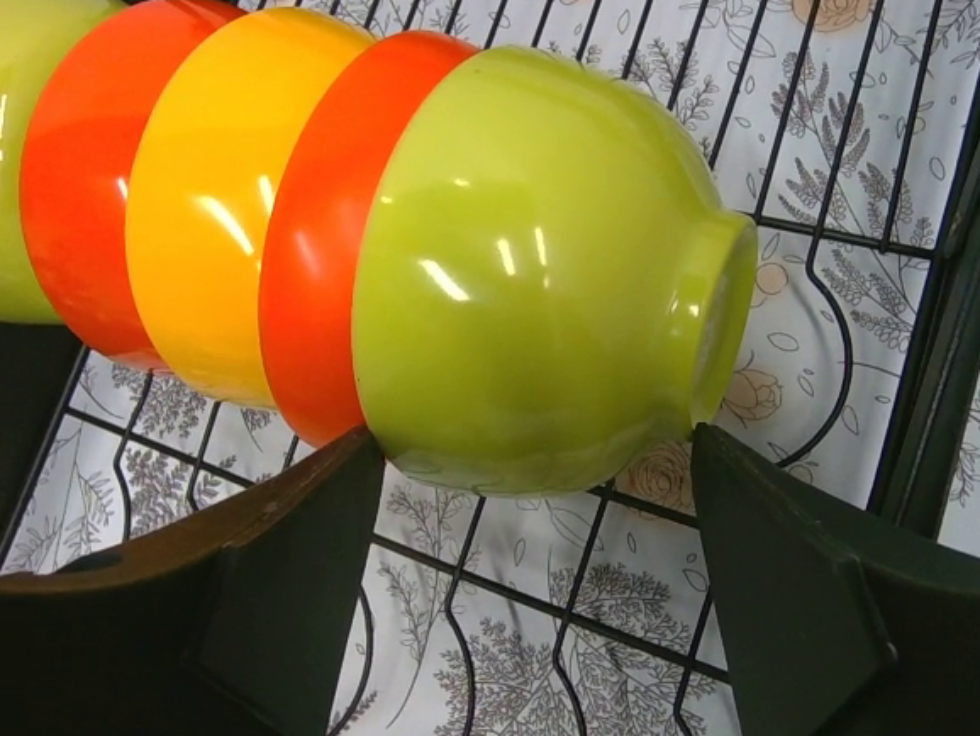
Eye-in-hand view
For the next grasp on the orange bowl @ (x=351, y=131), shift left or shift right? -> left
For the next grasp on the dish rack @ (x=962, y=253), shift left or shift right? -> right
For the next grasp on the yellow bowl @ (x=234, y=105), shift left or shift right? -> left
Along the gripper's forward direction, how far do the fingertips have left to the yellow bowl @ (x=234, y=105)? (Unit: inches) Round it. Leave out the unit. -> 2
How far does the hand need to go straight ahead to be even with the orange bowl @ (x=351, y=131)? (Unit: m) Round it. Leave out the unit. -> 0.03
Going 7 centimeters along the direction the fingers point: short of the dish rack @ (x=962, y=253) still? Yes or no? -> No.
